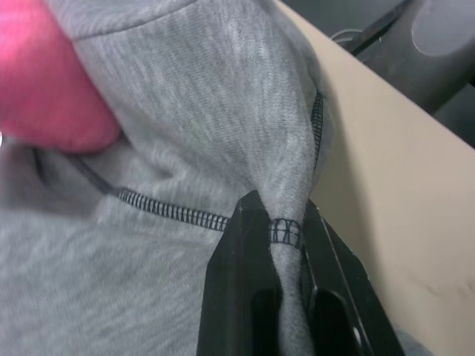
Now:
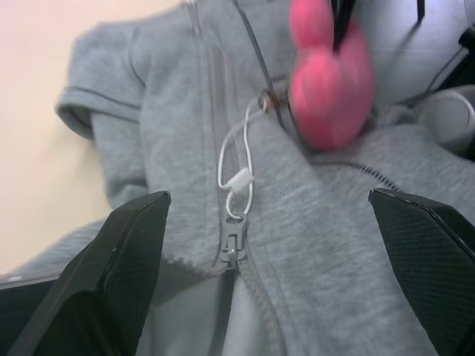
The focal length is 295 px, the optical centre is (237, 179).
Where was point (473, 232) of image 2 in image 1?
on the gripper
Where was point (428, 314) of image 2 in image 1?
on the gripper
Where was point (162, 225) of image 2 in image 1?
on the gripper
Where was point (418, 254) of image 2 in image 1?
on the gripper
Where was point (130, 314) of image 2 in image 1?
on the gripper
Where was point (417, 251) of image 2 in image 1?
on the gripper
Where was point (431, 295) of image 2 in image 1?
on the gripper
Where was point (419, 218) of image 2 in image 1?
on the gripper
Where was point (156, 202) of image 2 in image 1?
on the gripper
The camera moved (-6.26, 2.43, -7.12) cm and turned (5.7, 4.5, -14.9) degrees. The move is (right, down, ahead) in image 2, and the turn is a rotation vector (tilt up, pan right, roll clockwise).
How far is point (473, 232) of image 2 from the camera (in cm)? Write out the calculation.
In image 1: it moves with the camera, so can't triangulate
Depth by eye ≈ 6.7 cm
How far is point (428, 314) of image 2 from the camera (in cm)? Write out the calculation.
In image 1: it moves with the camera, so can't triangulate
Depth by eye ≈ 7.3 cm
